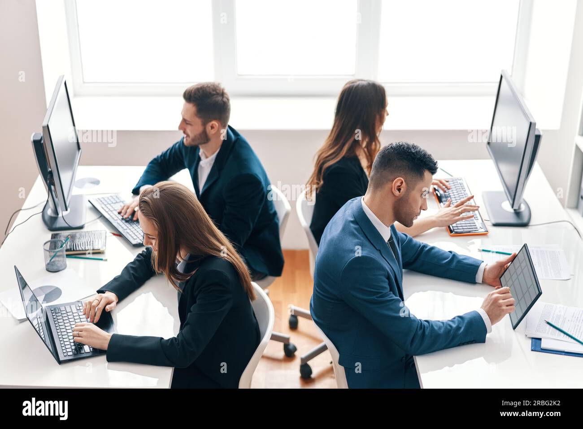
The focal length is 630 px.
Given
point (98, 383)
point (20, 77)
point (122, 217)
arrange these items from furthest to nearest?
point (20, 77), point (122, 217), point (98, 383)

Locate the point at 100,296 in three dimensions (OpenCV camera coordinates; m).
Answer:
(-0.67, 0.29, 2.22)

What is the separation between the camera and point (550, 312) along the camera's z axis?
85.2 inches

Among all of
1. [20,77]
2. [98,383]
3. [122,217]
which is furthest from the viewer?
[20,77]

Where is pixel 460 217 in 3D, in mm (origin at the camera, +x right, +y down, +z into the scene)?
(718, 13, 2680)

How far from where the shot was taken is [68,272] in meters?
2.44

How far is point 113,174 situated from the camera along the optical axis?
3268 mm

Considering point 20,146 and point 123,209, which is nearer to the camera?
point 123,209

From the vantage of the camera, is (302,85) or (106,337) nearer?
(106,337)

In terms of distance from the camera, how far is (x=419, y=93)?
4168 millimetres

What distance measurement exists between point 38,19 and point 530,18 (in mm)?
2965

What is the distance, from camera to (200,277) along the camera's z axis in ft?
6.57

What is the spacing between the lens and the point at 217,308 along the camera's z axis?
1.99m

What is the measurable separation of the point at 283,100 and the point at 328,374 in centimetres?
187

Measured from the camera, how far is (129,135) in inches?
149

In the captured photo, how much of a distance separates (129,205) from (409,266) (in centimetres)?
128

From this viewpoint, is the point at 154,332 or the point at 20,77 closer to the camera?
the point at 154,332

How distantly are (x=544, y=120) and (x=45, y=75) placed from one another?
2.97 metres

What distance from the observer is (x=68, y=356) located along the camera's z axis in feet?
6.48

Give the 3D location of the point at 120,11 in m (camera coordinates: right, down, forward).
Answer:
(-1.08, -1.28, 3.97)

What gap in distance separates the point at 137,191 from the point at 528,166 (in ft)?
5.80

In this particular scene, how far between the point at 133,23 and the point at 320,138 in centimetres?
140

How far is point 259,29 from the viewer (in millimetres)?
3996
